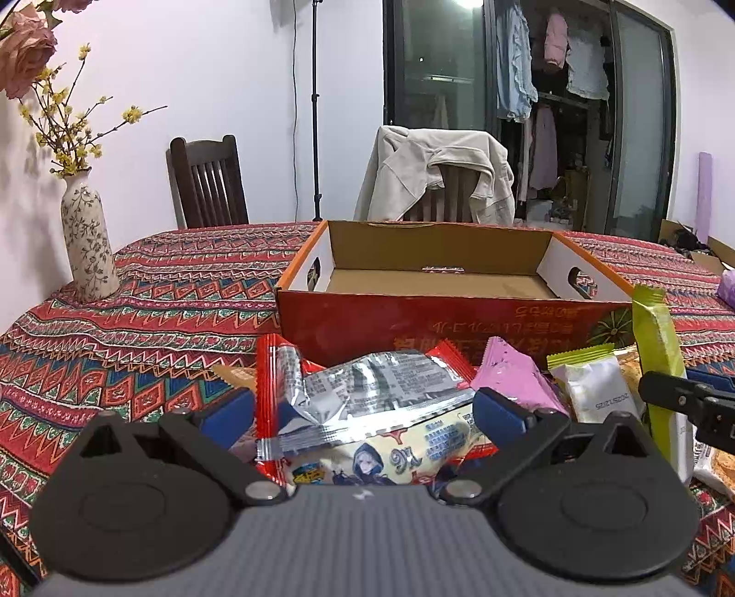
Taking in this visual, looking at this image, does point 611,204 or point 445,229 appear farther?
point 611,204

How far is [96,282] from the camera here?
389 millimetres

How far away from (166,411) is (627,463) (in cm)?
27.9

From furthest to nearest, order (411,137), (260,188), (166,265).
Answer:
(260,188), (411,137), (166,265)

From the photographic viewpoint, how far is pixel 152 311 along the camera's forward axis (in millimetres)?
373

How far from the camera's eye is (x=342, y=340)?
10.49 inches

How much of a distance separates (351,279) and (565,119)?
3794 millimetres

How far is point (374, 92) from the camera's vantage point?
1674mm

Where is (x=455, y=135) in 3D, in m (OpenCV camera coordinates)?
(0.335, -0.630, 1.130)

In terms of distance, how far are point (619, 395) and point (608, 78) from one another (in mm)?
3473

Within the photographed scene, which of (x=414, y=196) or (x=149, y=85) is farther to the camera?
(x=414, y=196)

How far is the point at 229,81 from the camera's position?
38.94 inches

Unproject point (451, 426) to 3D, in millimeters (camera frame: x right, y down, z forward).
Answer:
(41, 57, 154)

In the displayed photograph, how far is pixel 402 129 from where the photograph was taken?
44.47 inches

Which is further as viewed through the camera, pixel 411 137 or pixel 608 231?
pixel 608 231

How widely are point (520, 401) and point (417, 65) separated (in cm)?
216.9

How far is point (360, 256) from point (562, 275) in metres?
0.276

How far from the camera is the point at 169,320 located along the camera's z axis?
0.351 meters

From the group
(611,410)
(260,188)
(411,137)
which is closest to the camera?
(611,410)

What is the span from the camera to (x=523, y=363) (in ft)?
0.697

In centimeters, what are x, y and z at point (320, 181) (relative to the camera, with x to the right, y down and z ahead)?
(-24.3, -69.1, 180.7)

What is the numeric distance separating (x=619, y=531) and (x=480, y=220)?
129.4 centimetres

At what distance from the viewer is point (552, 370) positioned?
0.218m
